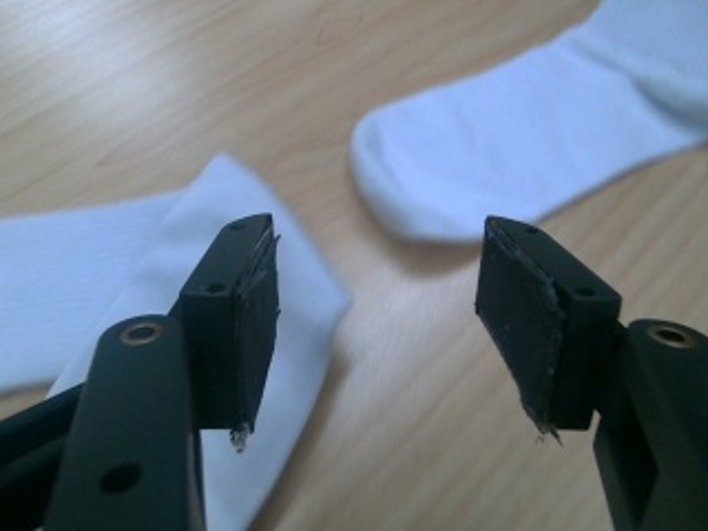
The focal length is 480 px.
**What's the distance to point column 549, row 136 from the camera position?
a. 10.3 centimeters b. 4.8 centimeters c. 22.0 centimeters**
c

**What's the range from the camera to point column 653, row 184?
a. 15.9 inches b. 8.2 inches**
b

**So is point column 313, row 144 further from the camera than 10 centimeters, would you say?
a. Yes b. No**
a

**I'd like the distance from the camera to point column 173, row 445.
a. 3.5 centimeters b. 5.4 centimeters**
b

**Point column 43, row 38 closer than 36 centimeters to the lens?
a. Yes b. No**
a

